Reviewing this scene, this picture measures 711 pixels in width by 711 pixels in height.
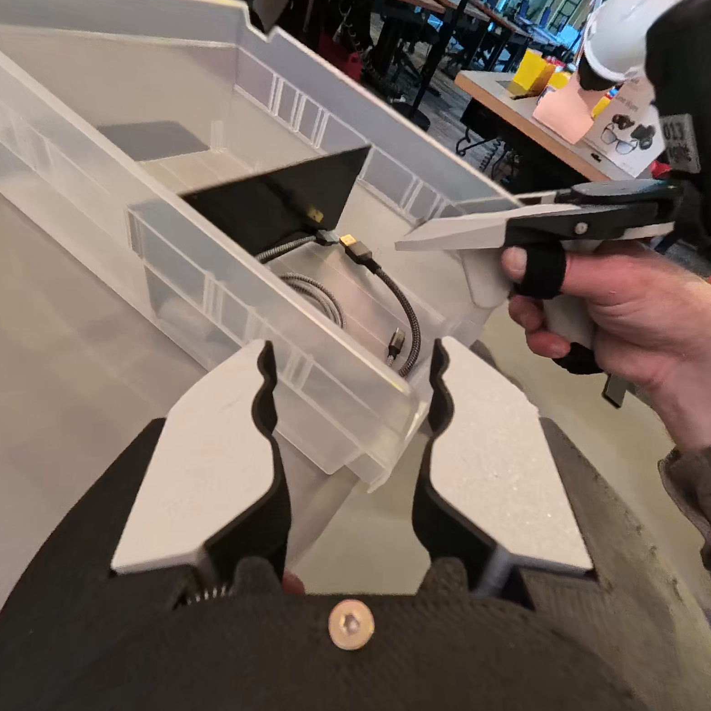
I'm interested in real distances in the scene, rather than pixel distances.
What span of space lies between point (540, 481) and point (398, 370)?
192mm

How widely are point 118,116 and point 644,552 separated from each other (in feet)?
1.171

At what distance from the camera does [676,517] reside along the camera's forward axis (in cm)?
28.6

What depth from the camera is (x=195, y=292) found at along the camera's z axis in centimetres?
16.1

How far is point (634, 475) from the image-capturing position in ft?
0.972

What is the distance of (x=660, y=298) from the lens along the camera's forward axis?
203mm

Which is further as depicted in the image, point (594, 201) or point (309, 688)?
point (594, 201)

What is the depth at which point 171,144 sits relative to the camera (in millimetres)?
306

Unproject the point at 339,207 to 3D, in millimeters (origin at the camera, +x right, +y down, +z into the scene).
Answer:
(-14, -123, 312)

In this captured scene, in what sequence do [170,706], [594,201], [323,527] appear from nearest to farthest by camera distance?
[170,706] < [323,527] < [594,201]

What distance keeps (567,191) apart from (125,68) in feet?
0.996

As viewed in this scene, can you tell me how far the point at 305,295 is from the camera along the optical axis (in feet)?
0.887

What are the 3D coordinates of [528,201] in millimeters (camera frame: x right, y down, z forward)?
(120, -106, 260)

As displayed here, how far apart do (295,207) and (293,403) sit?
15.3 cm

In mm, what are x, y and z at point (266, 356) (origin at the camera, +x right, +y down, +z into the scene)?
(-29, 1, 118)

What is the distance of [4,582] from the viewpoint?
12.5cm

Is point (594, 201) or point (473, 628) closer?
point (473, 628)

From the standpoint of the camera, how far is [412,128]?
10.68 inches

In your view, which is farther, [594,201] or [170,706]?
[594,201]

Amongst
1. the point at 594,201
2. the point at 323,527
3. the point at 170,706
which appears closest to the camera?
the point at 170,706

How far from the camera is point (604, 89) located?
3.663 ft

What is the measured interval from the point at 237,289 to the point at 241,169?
0.256 m

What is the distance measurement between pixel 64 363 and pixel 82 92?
0.183m
